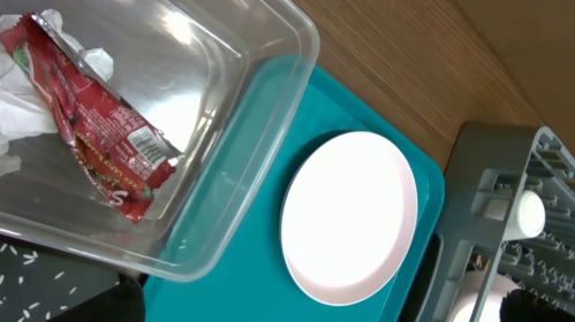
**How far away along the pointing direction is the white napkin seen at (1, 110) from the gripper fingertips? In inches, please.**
5.4in

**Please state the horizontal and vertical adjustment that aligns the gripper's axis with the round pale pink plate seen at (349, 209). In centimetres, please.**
right 2.8cm and down 14.8cm

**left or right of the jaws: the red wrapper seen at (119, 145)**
left

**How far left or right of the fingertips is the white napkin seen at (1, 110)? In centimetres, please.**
left 18.7cm

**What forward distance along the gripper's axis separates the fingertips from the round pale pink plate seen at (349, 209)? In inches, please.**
11.1in

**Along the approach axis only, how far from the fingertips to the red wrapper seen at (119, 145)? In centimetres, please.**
17.1cm

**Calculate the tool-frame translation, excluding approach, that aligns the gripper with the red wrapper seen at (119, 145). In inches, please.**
left 5.6in and down 1.0in

